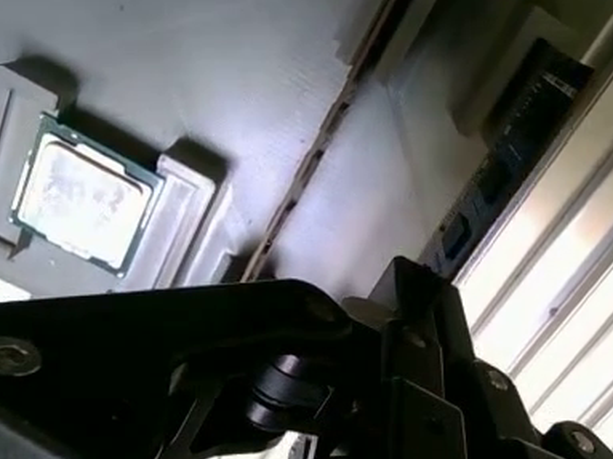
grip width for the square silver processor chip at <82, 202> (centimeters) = 3
